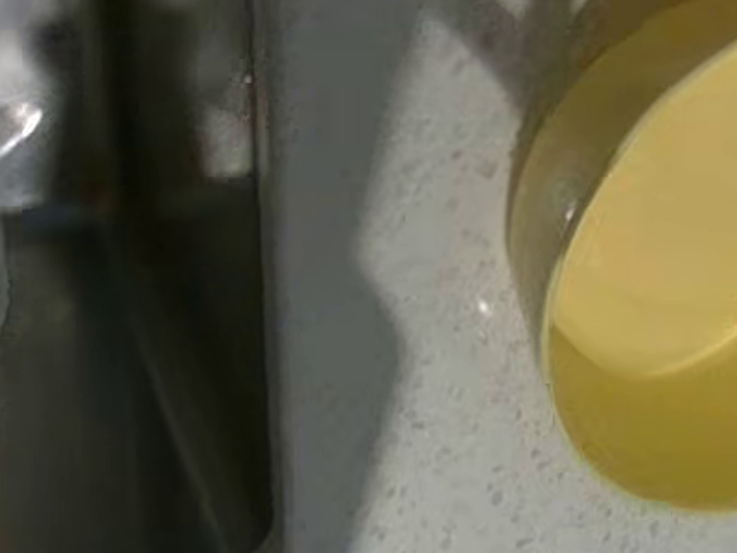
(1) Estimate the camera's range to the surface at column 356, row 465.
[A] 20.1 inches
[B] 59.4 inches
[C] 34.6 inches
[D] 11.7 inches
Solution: [D]
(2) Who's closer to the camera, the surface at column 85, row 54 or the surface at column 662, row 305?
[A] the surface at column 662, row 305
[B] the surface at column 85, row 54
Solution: [A]
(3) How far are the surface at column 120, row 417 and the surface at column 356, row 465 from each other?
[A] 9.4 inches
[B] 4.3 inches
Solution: [B]
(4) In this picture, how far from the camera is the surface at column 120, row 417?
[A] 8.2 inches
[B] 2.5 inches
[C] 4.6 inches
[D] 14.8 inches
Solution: [D]
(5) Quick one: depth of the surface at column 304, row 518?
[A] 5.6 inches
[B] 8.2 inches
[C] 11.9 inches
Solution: [C]
